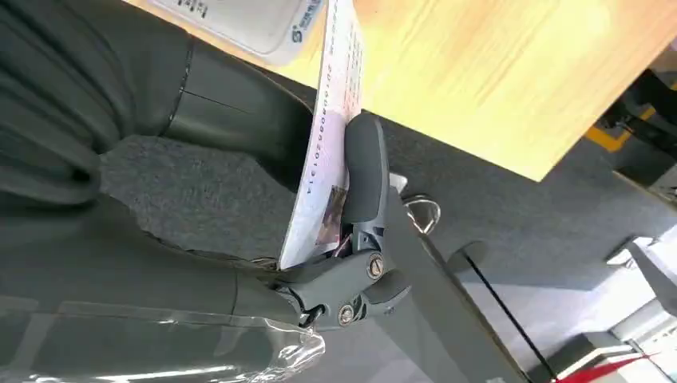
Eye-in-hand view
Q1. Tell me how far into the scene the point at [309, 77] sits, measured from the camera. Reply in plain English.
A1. The image puts the point at [309, 77] at a depth of 0.346 meters.

